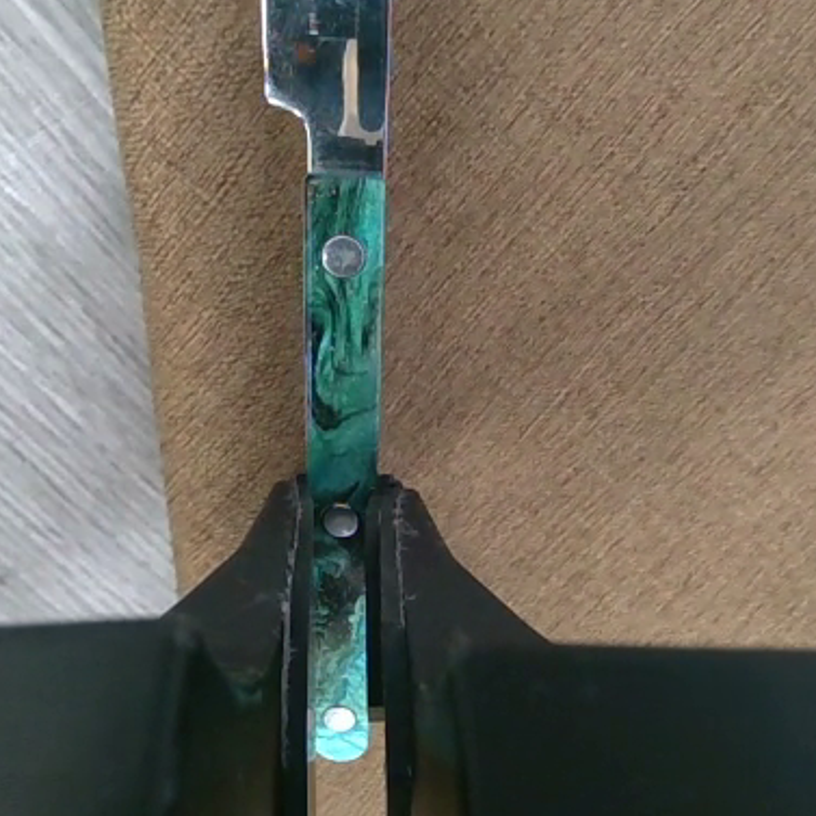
the teal speckled handle grasp width: 11mm.
the teal speckled handle depth from viewpoint: 122mm.
